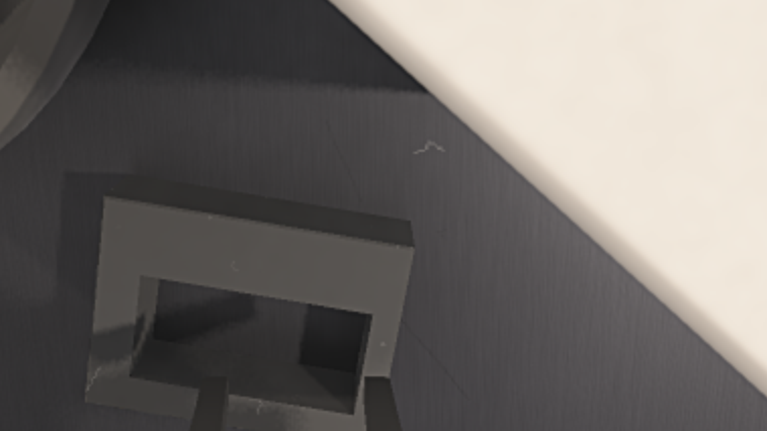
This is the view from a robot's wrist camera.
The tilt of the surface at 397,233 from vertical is 0°.
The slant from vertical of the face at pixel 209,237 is 90°.
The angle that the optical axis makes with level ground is 73°.
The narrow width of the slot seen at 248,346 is 2.3 cm.
